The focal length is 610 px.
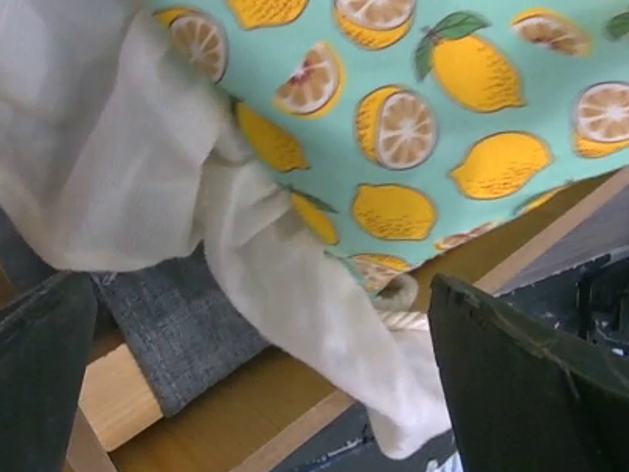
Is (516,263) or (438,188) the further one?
(516,263)

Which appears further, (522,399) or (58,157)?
(58,157)

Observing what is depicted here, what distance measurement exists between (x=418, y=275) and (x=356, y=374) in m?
0.070

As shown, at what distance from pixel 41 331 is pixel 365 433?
289 millimetres

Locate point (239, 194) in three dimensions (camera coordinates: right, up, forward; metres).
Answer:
(-0.020, 0.011, 0.166)

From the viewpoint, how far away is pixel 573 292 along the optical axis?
0.479m

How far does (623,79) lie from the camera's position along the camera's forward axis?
0.147m

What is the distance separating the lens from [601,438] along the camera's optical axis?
0.076m

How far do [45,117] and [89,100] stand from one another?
13 millimetres

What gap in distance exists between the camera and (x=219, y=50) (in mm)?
129

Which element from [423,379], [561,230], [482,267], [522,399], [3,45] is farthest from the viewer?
[561,230]

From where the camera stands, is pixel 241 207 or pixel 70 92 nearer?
pixel 70 92

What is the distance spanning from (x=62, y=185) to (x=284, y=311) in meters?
0.069

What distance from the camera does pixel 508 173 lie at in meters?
0.151

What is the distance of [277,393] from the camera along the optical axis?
197 mm

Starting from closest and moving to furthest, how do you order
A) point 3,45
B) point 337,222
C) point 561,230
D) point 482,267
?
point 3,45
point 337,222
point 482,267
point 561,230

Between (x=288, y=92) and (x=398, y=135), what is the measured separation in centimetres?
2.8

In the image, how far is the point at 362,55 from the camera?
13.7 cm

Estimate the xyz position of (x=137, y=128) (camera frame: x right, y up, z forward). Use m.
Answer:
(-0.042, 0.026, 0.143)

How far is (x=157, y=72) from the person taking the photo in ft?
0.454

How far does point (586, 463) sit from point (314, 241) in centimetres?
10.1

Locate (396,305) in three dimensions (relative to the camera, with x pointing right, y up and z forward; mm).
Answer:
(25, -21, 189)

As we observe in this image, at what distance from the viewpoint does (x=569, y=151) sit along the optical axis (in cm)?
15.0
